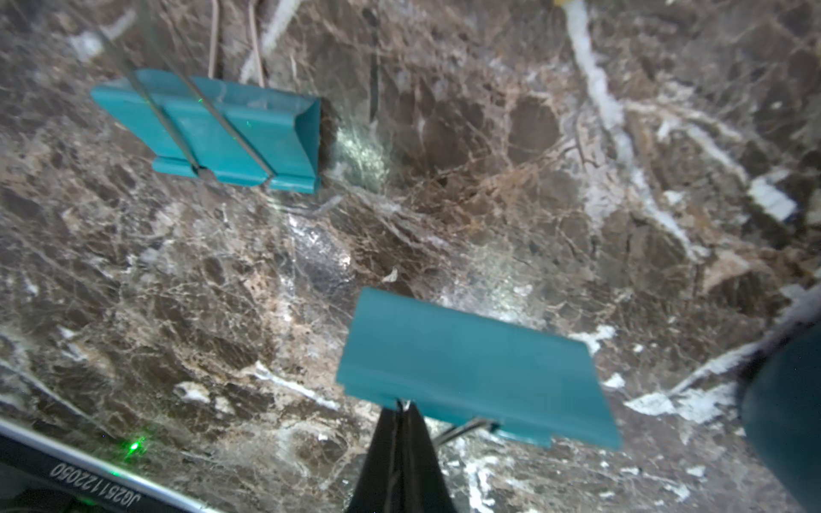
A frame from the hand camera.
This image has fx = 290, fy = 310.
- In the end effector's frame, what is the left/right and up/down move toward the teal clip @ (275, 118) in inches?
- 1.2 inches to the left, 3.3 inches up
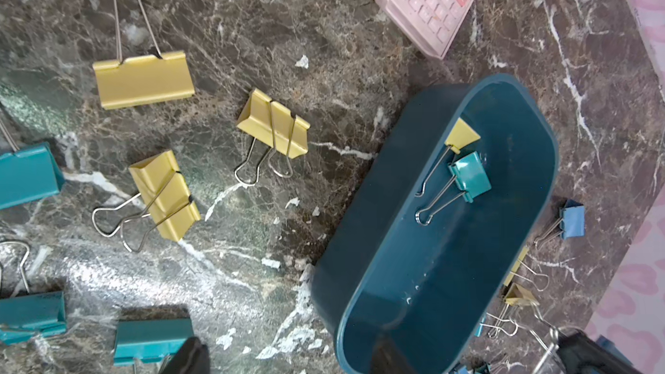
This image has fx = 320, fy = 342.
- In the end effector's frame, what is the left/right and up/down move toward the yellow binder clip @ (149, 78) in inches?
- 3.1 inches to the left, 1.9 inches up
